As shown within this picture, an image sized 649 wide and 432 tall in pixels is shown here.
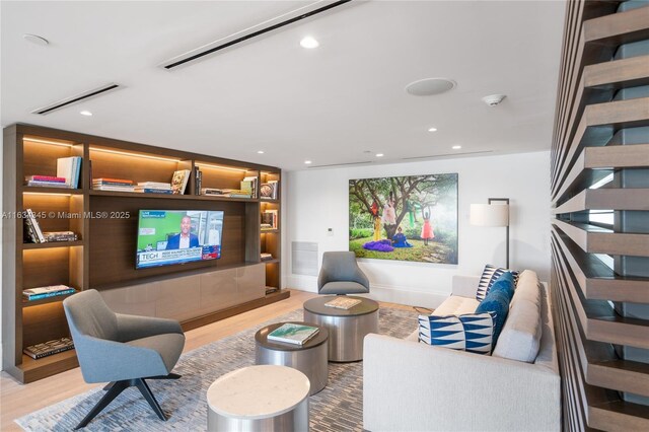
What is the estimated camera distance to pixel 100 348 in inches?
94.3

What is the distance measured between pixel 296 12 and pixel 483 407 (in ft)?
7.18

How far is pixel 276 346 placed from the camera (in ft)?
9.05

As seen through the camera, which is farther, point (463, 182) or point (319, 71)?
point (463, 182)

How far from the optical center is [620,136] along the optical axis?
26.6 inches

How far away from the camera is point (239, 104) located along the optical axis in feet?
8.62

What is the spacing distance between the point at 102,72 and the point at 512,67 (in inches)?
95.8

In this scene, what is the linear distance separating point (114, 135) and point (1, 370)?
8.38 feet

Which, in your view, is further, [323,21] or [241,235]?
[241,235]

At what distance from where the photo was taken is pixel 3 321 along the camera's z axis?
3.25 m

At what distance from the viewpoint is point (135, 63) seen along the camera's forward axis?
6.19ft

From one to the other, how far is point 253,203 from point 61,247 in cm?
282

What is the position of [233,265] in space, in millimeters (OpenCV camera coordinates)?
(-1482, 803, 5492)

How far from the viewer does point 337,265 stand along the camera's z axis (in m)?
5.27

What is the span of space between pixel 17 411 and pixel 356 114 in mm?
3571

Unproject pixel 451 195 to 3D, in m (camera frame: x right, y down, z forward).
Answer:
(1.96, -0.32, 5.18)

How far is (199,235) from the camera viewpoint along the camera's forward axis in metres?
4.93

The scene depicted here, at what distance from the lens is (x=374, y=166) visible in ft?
19.2

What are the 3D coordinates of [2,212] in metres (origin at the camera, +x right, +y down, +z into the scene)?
(-3.10, -0.03, 3.24)

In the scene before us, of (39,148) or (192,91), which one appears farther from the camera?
(39,148)

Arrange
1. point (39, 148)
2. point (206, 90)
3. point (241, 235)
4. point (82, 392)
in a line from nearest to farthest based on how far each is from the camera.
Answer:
point (206, 90) → point (82, 392) → point (39, 148) → point (241, 235)

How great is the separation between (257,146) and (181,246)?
70.4 inches

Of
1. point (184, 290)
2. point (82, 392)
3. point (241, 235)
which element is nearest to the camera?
point (82, 392)
